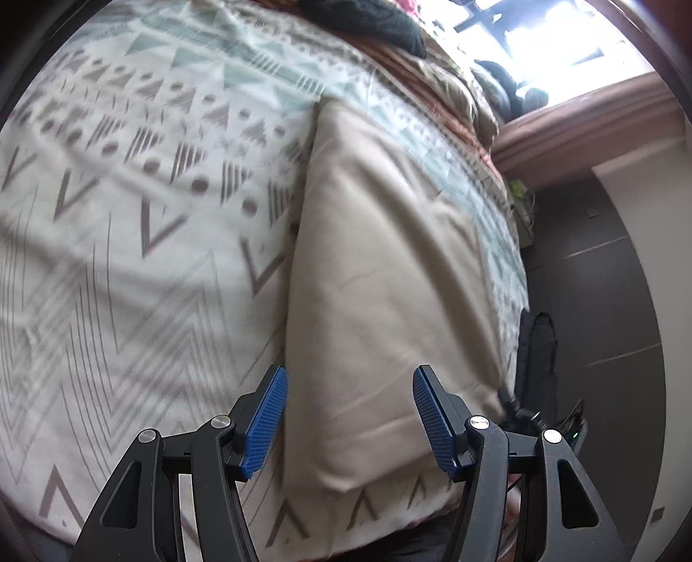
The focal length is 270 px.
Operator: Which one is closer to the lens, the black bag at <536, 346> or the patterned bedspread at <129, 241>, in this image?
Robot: The patterned bedspread.
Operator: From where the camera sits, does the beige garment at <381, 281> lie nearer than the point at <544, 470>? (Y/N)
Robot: N.
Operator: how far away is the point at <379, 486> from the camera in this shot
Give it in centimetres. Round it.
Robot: 20 centimetres.
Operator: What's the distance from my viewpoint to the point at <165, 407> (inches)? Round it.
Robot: 5 inches.
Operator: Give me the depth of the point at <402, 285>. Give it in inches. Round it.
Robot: 8 inches.
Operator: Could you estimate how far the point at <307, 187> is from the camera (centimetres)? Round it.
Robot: 21 centimetres.
